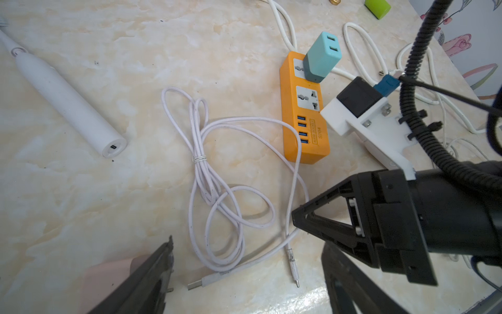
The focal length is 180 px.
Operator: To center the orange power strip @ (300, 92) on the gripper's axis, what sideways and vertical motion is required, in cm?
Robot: The sideways and vertical offset from the gripper's axis to the orange power strip @ (300, 92) is 7.2 cm right and 4.9 cm up.
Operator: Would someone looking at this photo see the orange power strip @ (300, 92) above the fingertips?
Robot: Yes.
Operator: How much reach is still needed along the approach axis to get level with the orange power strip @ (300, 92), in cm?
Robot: Along where the gripper points, the separation between its tips and the orange power strip @ (300, 92) is 18.9 cm.
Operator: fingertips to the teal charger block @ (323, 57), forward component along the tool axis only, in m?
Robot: Along where the gripper points, the separation between its tips and the teal charger block @ (323, 57) is 0.186 m.
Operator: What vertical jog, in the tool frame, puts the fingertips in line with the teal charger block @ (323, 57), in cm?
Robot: The TCP, moving up or down in the end effector's frame to center on the teal charger block @ (323, 57), needs to go 8.9 cm up.
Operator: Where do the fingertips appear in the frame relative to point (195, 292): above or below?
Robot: In the frame, the fingertips are above point (195, 292).
